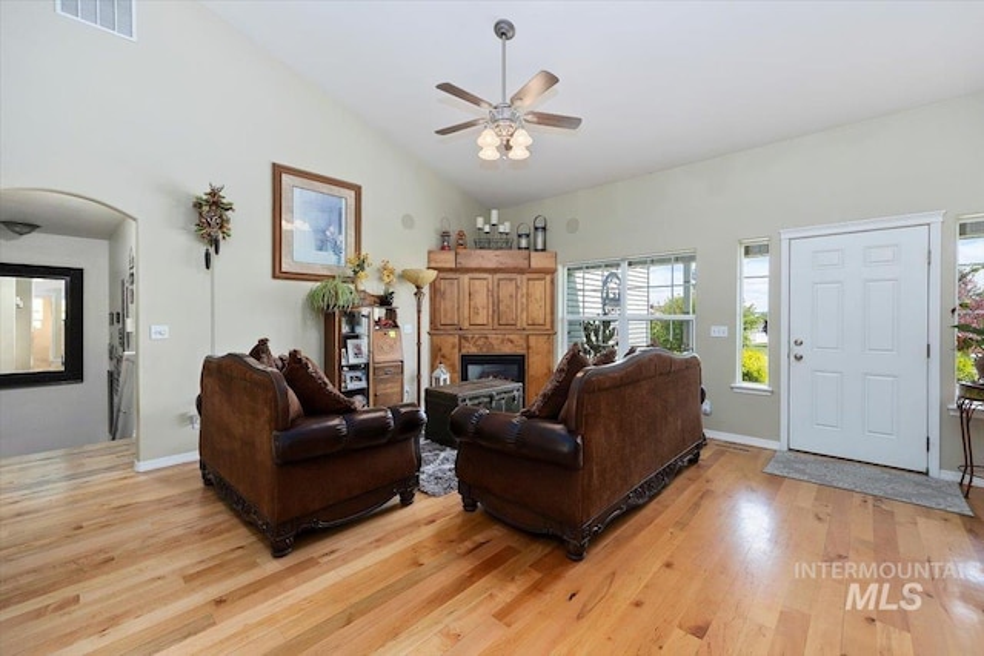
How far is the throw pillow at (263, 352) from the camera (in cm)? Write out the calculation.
Endpoints: (252, 347), (282, 367)
True size ≈ 27.0 cm
Apparent size = √((282 − 252)² + (367 − 347)²) = 36 px
Focal length ≈ 430 px
Depth = focal length × true size ÷ apparent size = 430 × 27.0 ÷ 36 = 322.5 cm
